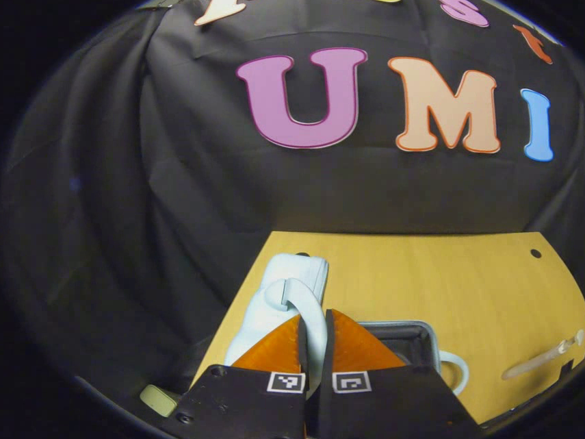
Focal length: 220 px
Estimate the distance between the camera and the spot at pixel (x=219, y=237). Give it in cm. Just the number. 80.6
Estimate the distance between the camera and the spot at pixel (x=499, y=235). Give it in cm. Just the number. 52.9
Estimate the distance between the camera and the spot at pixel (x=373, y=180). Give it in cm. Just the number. 56.4
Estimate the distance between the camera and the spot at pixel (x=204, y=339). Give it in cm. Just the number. 89.1
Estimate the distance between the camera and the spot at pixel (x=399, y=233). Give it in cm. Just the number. 66.8
